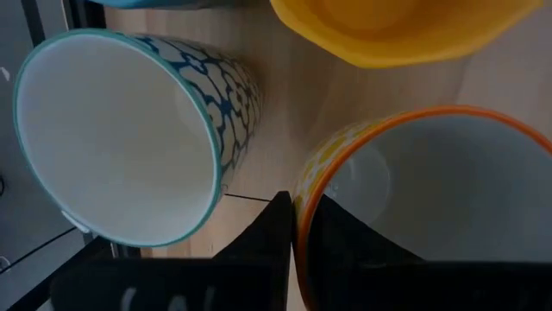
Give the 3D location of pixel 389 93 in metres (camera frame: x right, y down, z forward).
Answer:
(0.069, -0.040, 0.172)

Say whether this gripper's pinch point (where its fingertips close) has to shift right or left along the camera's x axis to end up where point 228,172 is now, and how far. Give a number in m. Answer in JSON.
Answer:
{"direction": "left", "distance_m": 0.029}

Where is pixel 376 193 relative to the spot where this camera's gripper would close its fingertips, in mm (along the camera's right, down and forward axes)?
(48, 1, 55)

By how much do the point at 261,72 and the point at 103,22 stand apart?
0.160 m

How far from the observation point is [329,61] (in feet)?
0.566

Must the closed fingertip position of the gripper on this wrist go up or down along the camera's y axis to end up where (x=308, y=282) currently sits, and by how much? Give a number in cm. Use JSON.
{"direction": "down", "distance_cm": 2.1}

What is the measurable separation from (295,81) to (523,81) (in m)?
0.162

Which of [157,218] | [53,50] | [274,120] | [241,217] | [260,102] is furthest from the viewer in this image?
[241,217]

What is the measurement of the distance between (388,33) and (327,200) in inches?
4.26

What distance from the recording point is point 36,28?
0.795 ft

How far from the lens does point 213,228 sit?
0.295 metres

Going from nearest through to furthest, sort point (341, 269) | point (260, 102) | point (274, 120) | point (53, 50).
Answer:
point (341, 269)
point (53, 50)
point (260, 102)
point (274, 120)

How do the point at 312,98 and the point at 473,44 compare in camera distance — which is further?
the point at 312,98

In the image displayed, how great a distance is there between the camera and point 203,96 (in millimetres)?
91

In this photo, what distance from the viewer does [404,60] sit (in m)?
0.079

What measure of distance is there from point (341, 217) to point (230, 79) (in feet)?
0.245

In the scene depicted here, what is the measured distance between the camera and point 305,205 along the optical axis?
0.286ft

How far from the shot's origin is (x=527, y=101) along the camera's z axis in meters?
0.198

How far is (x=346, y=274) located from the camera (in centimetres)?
6.4

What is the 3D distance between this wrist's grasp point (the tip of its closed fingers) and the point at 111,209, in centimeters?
8.2

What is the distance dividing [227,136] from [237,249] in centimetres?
4.8

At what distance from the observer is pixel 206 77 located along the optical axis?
10.0 cm

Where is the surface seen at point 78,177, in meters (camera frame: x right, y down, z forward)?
(-0.085, 0.008, 0.117)

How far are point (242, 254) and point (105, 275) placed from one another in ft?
0.100

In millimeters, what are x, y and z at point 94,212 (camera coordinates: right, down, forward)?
(-78, 23, 118)

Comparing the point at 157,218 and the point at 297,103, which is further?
the point at 297,103

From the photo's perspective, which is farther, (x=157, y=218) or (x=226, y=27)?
(x=226, y=27)
